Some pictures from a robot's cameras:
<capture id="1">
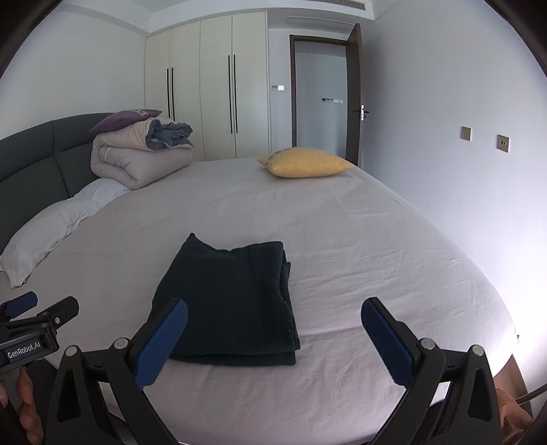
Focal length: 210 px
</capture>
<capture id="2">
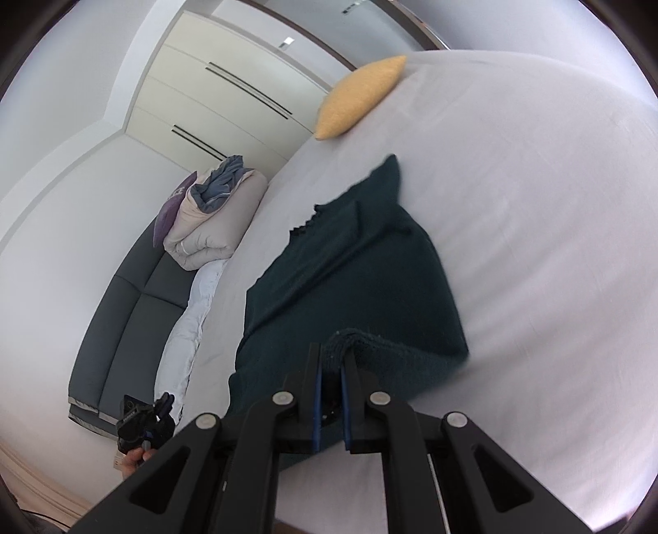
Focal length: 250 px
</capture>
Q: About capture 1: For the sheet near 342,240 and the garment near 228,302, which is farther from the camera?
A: The sheet.
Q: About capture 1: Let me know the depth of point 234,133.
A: Roughly 95.2 inches.
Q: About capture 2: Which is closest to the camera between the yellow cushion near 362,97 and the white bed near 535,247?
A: The white bed.
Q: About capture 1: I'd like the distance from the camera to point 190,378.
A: Roughly 8.1 inches.
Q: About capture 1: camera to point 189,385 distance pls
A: Roughly 7.7 inches.
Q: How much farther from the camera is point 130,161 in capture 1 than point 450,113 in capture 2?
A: 29.0 inches.
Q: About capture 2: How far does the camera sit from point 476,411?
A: Roughly 5.4 inches.
